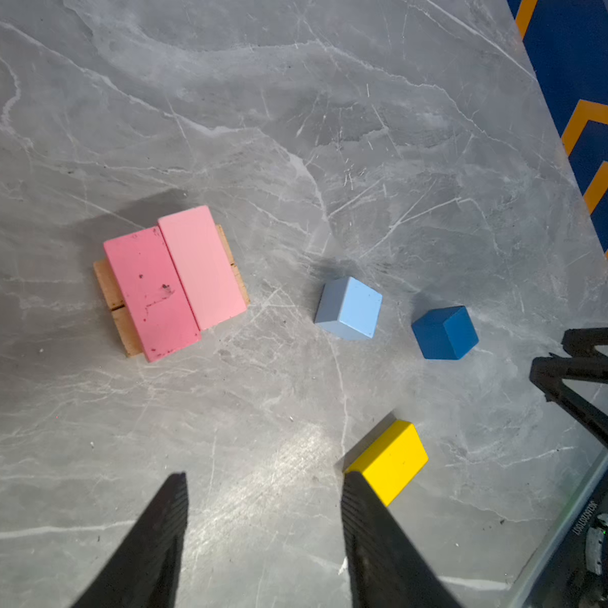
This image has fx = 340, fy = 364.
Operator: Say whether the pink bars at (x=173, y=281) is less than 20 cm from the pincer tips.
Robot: yes
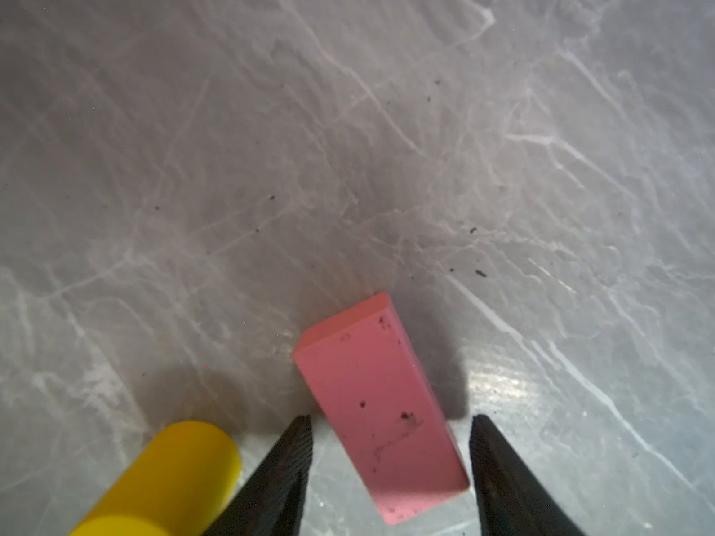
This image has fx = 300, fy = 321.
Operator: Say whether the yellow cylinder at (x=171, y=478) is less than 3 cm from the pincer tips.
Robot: no
